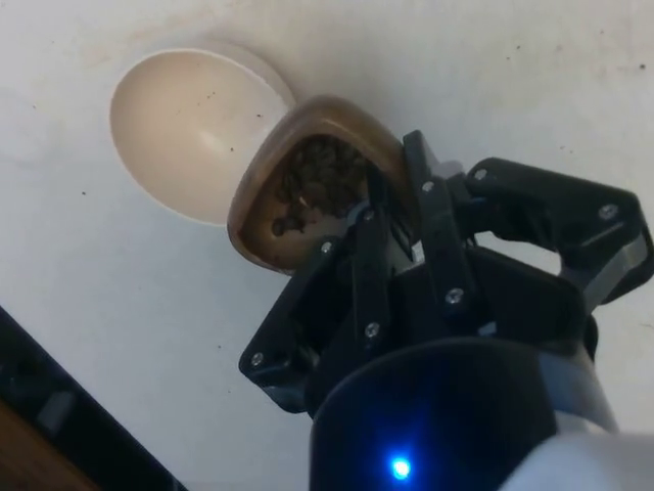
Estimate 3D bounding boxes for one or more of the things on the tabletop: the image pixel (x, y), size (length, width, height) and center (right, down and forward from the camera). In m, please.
- white bowl: [186, 125], [0.116, 0.088, 0.057], [-0.078, -0.082, 0.385] m

